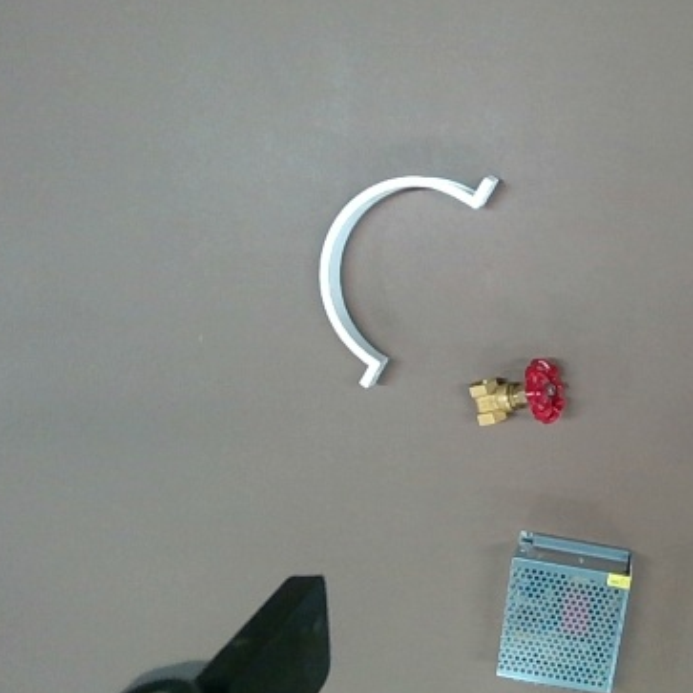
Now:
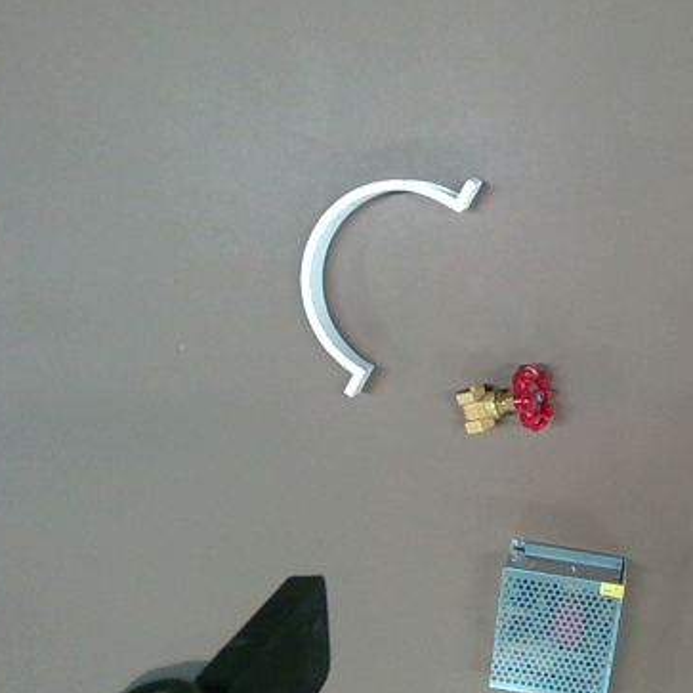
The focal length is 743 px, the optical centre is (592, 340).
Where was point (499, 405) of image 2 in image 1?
[511, 398]
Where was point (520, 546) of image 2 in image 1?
[528, 538]
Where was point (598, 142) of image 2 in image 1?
[612, 142]
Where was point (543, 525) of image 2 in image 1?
[551, 518]
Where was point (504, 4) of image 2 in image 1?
[523, 8]
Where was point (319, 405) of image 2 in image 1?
[333, 396]
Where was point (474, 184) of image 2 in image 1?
[490, 181]
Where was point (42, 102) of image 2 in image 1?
[70, 96]
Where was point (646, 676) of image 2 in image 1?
[650, 668]
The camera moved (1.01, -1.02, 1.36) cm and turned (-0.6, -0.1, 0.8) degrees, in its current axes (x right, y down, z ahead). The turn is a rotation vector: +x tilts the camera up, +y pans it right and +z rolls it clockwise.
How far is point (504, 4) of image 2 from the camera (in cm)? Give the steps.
In image 1: (523, 8)
Lens distortion: small
With the camera's turn undone = (523, 8) rotated by (0.6, 0.1, -0.8) degrees = (519, 0)
Shift in x = 519 - 504 = 15 px
Pixels from centre = 519 - 592 = -73 px
Depth = (focal length * move right - pixels from centre * move ahead) / shift = (743 * 1.01 - (-73) * 1.36) / 15 = (750.43 - (-99.28)) / 15 = 849.71 / 15 = 56.6 cm
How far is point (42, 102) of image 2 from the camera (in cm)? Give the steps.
In image 1: (70, 96)
Lens distortion: small
With the camera's turn undone = (70, 96) rotated by (0.6, 0.1, -0.8) degrees = (67, 95)
Shift in x = 67 - 42 = 25 px
Pixels from centre = 67 - 592 = -525 px
Depth = (focal length * move right - pixels from centre * move ahead) / shift = (743 * 1.01 - (-525) * 1.36) / 25 = (750.43 - (-714)) / 25 = 1464.43 / 25 = 58.6 cm
